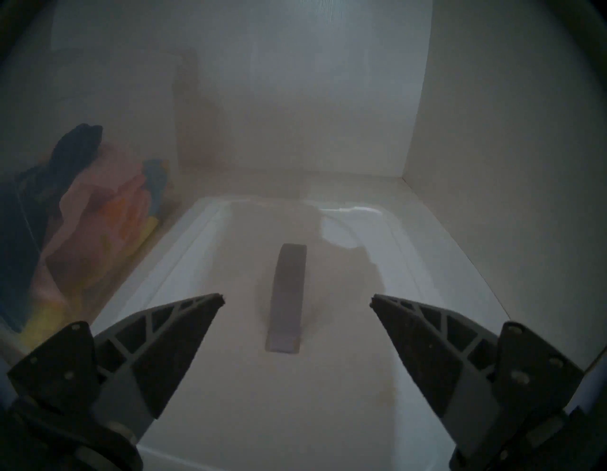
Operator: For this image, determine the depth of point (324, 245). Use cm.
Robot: 28.3 centimeters
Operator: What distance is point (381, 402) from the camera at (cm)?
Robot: 13.7 centimeters
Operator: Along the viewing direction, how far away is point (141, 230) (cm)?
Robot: 27.7 centimeters
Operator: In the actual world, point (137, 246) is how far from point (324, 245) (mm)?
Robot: 234 millimeters
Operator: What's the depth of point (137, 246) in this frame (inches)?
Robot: 10.6 inches
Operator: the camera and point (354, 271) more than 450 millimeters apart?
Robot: No
